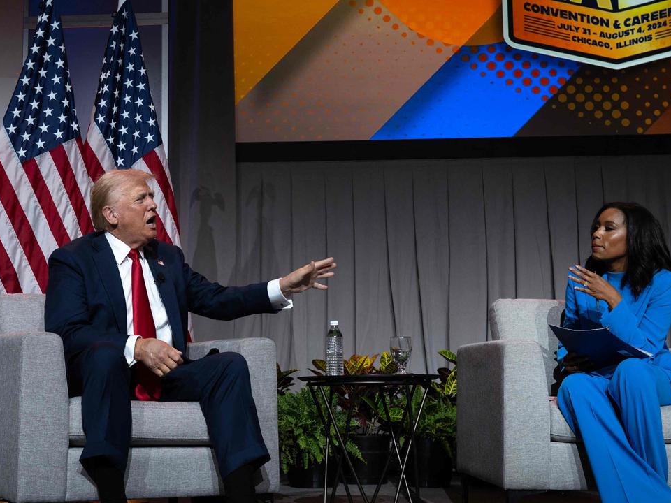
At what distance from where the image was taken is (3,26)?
17.9 ft

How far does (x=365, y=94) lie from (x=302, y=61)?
466mm

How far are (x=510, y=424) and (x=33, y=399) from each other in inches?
57.7

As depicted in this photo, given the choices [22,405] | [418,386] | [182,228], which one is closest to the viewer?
[22,405]

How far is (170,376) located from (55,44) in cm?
256

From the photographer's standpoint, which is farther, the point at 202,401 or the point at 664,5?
the point at 664,5

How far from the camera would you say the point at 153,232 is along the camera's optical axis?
2844 mm

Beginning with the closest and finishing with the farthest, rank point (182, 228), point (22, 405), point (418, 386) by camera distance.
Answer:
1. point (22, 405)
2. point (418, 386)
3. point (182, 228)

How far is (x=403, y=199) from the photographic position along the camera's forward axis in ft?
17.6

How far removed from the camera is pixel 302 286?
111 inches

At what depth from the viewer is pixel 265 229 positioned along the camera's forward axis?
536 centimetres

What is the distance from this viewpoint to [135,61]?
14.9ft

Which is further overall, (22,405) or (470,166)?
(470,166)

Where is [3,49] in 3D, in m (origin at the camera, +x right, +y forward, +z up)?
(-2.24, 5.45, 1.37)

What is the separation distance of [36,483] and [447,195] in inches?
143

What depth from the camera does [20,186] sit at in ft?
13.4

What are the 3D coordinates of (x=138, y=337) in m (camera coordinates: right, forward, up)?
(-0.60, 2.44, -0.26)

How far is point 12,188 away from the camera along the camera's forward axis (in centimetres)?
407

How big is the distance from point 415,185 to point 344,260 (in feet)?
2.29

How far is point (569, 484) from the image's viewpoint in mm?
2546

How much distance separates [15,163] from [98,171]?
411mm

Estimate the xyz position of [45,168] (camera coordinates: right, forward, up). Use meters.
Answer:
(-1.49, 4.16, 0.43)

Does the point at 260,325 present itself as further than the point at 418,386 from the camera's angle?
Yes
